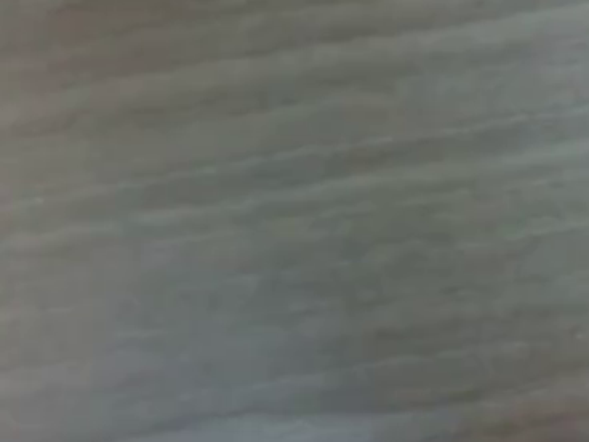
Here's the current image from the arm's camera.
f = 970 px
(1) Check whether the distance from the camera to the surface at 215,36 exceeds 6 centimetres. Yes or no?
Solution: Yes.
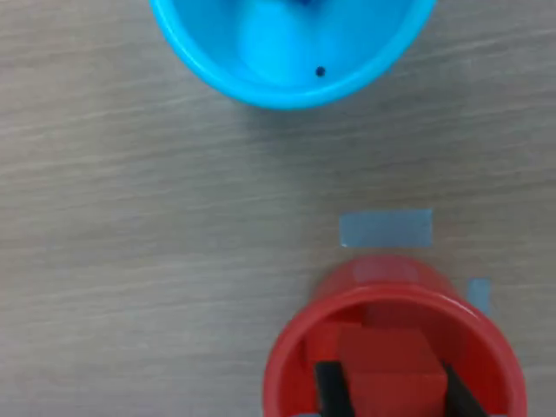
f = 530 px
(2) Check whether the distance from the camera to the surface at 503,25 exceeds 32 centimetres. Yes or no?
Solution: No.
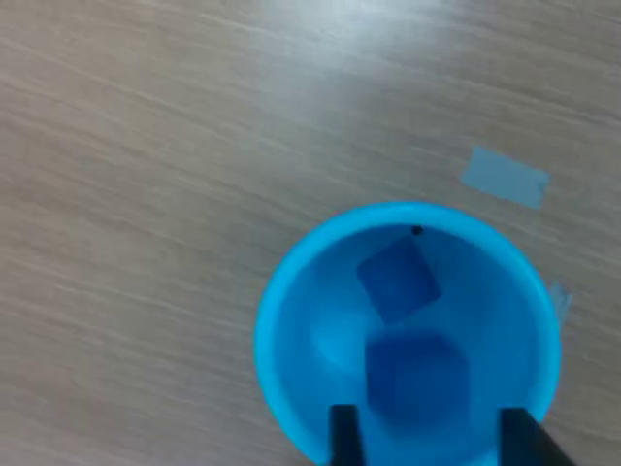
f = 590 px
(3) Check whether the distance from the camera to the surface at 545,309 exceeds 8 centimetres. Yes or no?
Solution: Yes.
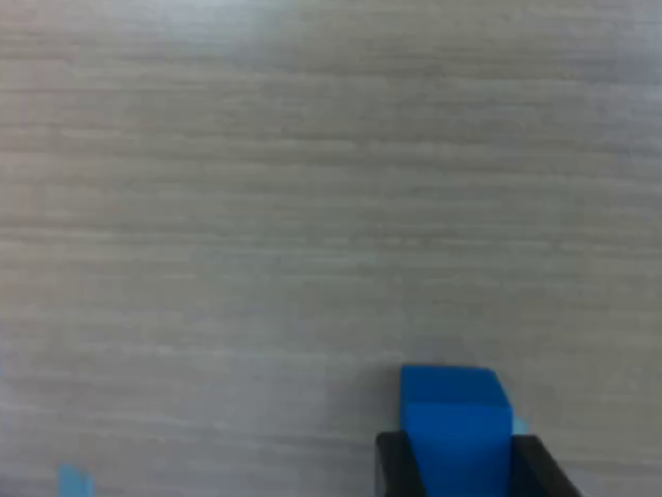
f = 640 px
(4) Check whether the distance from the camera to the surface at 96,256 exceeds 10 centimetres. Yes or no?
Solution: Yes.
